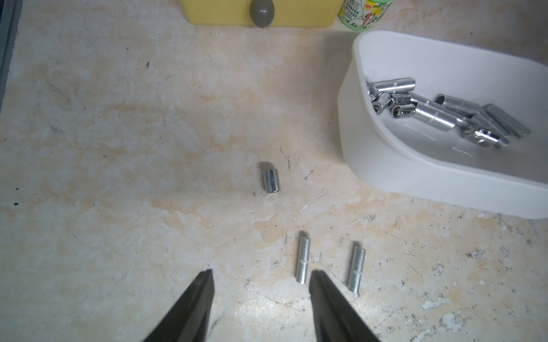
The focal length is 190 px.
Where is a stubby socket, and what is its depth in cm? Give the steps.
Location: (272, 181)
Endpoints: (269, 169), (273, 192)
Apparent size = √((273 − 269)² + (192 − 169)²) = 23 px
Real size ≈ 2.5 cm
Depth = focal length × real size ÷ apparent size = 190 × 2.5 ÷ 23 = 20.7 cm
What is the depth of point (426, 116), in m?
0.239
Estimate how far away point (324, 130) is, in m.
0.244
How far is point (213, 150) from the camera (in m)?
0.234
